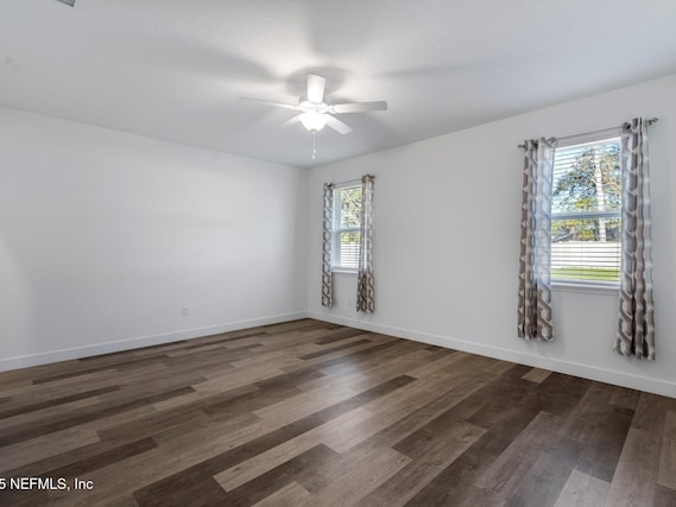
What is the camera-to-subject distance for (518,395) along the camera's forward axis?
2.89 m

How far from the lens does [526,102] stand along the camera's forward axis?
3.35m

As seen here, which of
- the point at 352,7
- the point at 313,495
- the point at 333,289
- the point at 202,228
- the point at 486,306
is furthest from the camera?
the point at 333,289

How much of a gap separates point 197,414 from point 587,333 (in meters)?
3.47

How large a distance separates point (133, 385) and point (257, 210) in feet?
10.1

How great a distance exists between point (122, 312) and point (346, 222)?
11.0 ft

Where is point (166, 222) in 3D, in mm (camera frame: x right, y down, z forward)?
(-2226, -404, 4580)

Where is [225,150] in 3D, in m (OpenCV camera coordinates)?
(-1.61, -1.48, 5.00)

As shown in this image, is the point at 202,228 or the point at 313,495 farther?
the point at 202,228

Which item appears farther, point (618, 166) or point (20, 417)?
point (618, 166)

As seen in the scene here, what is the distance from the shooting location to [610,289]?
3123 millimetres

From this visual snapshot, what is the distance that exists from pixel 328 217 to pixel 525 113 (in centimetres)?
317

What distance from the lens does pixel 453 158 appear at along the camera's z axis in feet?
13.9

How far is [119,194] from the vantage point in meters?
4.20

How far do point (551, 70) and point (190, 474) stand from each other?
371 cm

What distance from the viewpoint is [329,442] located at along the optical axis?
2193mm

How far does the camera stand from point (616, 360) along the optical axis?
309cm

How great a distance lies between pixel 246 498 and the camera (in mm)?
1695

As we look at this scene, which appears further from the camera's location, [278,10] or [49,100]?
[49,100]

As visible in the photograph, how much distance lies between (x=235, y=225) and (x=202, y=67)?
279 cm

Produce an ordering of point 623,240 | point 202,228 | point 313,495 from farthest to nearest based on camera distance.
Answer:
point 202,228 > point 623,240 > point 313,495

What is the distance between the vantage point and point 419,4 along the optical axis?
201cm

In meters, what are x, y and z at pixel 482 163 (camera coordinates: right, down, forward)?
(1.66, -1.03, 3.97)
